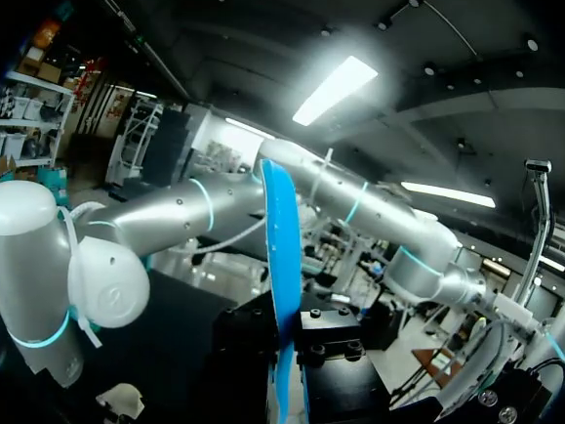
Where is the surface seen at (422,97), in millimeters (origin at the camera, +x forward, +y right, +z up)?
(1732, 1625, 1364)

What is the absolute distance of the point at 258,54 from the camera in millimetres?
2678

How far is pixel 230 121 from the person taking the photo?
470.6cm

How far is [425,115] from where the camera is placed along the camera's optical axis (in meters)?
1.88

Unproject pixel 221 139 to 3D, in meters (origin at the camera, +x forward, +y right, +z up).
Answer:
(4.755, -1.527, 1.810)

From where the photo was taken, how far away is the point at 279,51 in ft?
7.93

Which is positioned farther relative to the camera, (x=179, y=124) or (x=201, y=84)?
(x=201, y=84)

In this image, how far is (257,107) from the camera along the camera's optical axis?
4.62 metres

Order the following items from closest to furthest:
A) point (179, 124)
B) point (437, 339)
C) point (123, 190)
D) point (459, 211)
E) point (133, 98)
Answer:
point (123, 190) < point (179, 124) < point (437, 339) < point (133, 98) < point (459, 211)

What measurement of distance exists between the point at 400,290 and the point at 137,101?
213.62 inches

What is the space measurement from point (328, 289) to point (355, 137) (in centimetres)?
328.5

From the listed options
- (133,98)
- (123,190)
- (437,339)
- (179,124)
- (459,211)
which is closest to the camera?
(123,190)

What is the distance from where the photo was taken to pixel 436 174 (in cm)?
329.2

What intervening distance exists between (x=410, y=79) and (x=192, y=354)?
2972 millimetres

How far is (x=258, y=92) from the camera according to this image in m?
3.97

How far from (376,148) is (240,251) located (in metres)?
3.87

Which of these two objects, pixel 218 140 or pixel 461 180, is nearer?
pixel 461 180

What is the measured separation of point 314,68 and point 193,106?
3447mm

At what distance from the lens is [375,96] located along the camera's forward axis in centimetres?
236.1

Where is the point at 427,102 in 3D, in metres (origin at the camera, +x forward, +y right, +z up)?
(1.649, 1.626, 1.255)

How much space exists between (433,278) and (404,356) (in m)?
2.46

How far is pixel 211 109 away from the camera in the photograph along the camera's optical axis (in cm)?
459.9

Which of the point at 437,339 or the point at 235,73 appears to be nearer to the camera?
the point at 437,339
